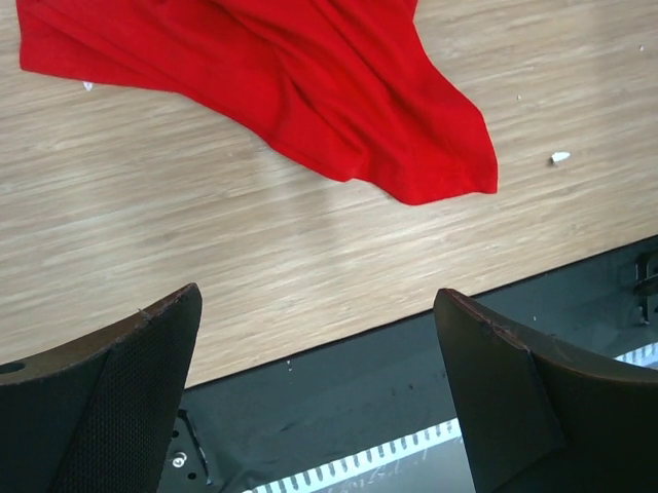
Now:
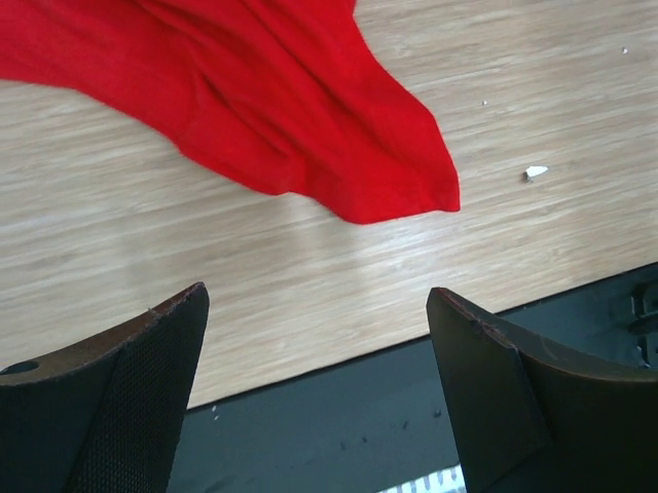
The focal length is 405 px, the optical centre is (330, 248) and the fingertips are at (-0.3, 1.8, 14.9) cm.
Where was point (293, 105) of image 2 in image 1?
[367, 106]
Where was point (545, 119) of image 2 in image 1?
[569, 111]
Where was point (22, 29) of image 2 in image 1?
[143, 44]
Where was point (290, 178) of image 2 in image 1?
[358, 167]
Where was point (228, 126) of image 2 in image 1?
[313, 125]
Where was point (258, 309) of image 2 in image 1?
[326, 278]
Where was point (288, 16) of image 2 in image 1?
[365, 29]
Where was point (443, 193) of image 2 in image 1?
[484, 178]
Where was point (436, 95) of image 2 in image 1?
[478, 91]
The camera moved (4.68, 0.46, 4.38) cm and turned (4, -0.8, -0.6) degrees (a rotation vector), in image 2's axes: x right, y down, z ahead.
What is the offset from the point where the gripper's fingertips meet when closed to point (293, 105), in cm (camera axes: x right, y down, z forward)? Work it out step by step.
Same point in image 1: (367, 106)
Lens distortion: small
Without the rotation = (367, 106) rotated by (-4, 0.8, 0.6) degrees = (373, 137)
Shift in x = 373 - 293 = 80 px
Pixels from centre = 373 - 330 = 43 px
Depth = (focal length * move right - pixels from centre * move ahead) / shift = (405 * 4.68 - 43 * 4.38) / 80 = (1895.4 - 188.34) / 80 = 1707.06 / 80 = 21.3 cm
Right of the camera = (x - centre x) * depth / focal length = (293 - 330) * 21.3 / 405 = -1.9 cm
Down from the camera = (y - centre y) * depth / focal length = (105 - 248) * 21.3 / 405 = -7.5 cm
From the fingertips = (right, down, depth) - fingertips = (-1.9, -7.5, 21.3) - (-0.3, 1.8, 14.9) = (-1.6, -9.3, 6.4) cm
Between the fingers? no
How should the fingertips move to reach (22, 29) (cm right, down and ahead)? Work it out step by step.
Same point in image 1: (143, 44)
Lens distortion: small
Without the rotation = (143, 44) rotated by (-4, 0.8, 0.6) degrees = (158, 78)
Shift in x = 158 - 22 = 136 px
Pixels from centre = 158 - 330 = -172 px
Depth = (focal length * move right - pixels from centre * move ahead) / shift = (405 * 4.68 - (-172) * 4.38) / 136 = (1895.4 - (-753.36)) / 136 = 2648.76 / 136 = 19.5 cm
Right of the camera: about -15.0 cm
Down from the camera: about -10.7 cm
From the fingertips = (right, down, depth) - fingertips = (-15.0, -10.7, 19.5) - (-0.3, 1.8, 14.9) = (-14.7, -12.5, 4.6) cm
Between the fingers? no
